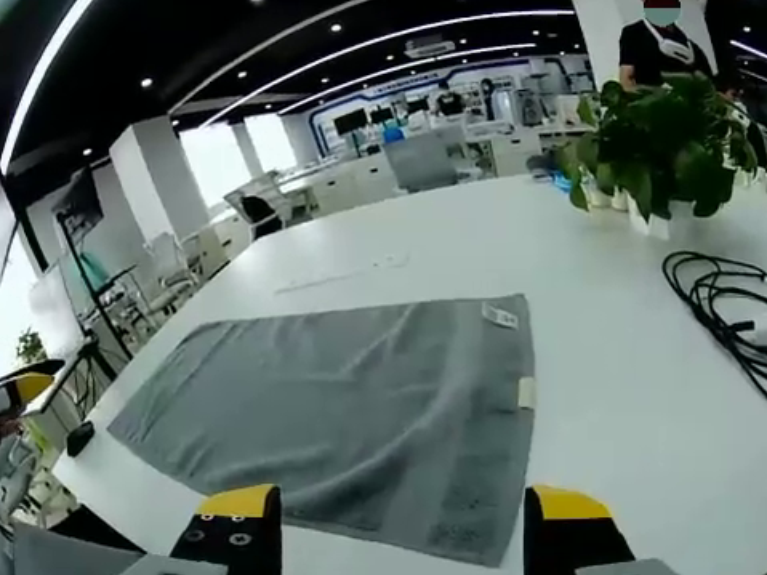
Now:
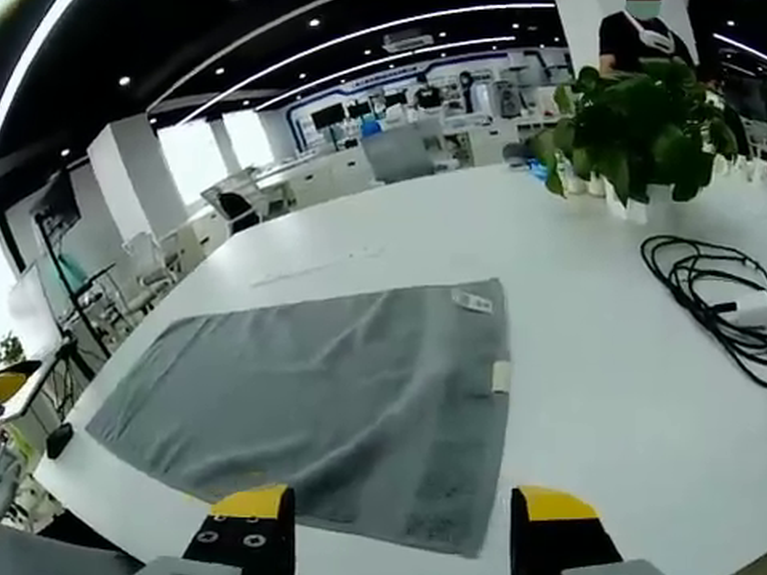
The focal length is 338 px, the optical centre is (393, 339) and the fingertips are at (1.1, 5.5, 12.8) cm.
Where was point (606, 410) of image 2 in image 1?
[625, 426]
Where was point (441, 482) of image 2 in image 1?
[465, 494]
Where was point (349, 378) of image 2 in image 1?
[376, 390]
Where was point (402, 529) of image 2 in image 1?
[427, 539]
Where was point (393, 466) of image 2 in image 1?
[419, 478]
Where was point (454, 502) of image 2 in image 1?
[477, 513]
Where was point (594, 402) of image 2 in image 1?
[614, 418]
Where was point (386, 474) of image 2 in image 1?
[413, 485]
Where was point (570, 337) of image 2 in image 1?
[593, 353]
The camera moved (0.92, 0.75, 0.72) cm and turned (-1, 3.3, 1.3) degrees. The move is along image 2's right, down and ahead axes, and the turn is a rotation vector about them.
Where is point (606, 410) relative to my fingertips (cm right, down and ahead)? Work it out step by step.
Same point in image 1: (625, 426)
Lens distortion: too large to triangulate
Estimated depth ≈ 23.8 cm
Right of the camera ≈ 17.8 cm
Down from the camera ≈ 6.0 cm
Offset = (right, down, depth) − fingertips = (17.8, 6.0, 23.8) − (1.1, 5.5, 12.8) = (16.7, 0.5, 11.0) cm
Between the fingers? no
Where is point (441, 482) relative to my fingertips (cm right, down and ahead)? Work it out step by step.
Same point in image 1: (465, 494)
Lens distortion: too large to triangulate
Estimated depth ≈ 23.8 cm
Right of the camera ≈ 3.6 cm
Down from the camera ≈ 10.9 cm
Offset = (right, down, depth) − fingertips = (3.6, 10.9, 23.8) − (1.1, 5.5, 12.8) = (2.5, 5.4, 11.0) cm
Between the fingers? no
